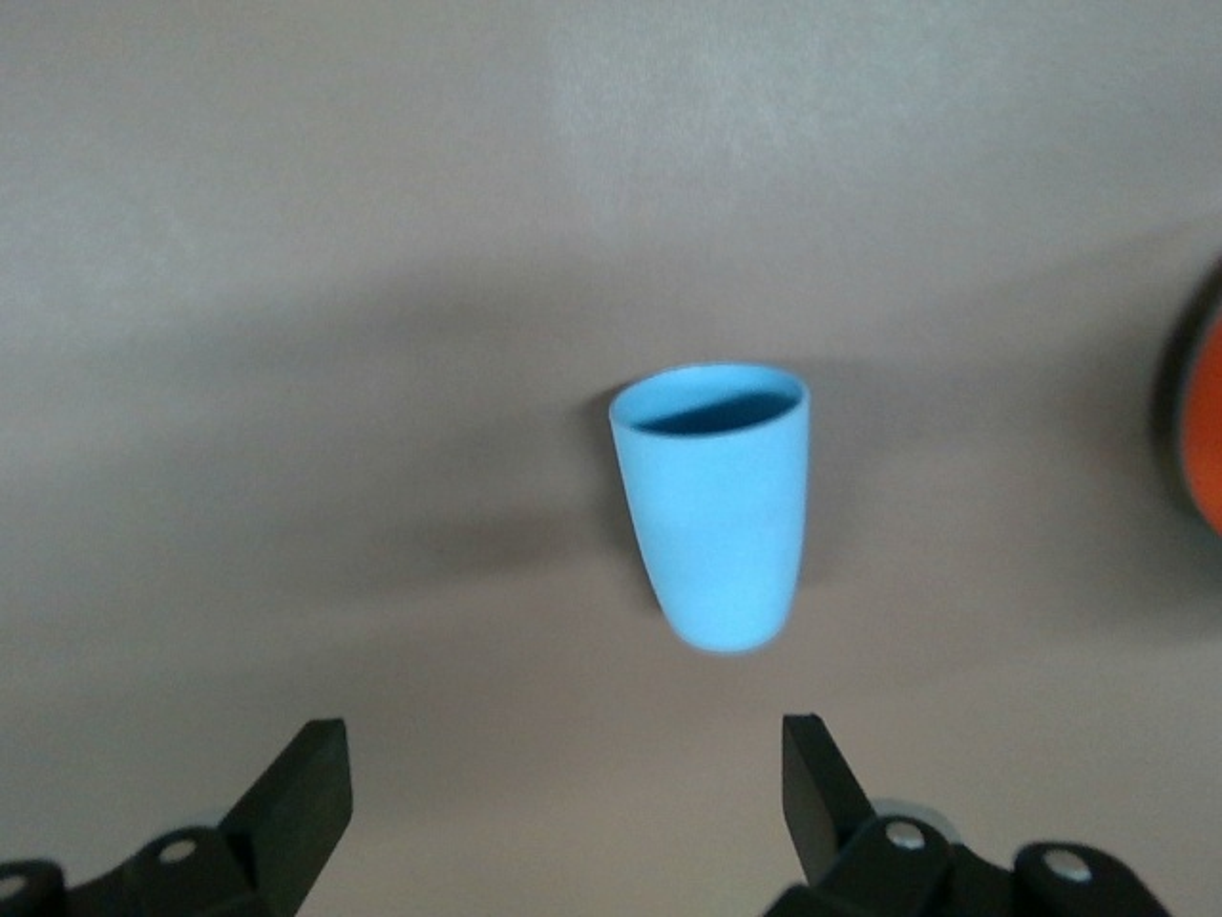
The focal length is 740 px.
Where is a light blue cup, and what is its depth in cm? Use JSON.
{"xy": [707, 553], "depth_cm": 29.0}
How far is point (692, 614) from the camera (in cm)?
31.3
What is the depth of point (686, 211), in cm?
29.2
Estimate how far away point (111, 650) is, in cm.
35.9
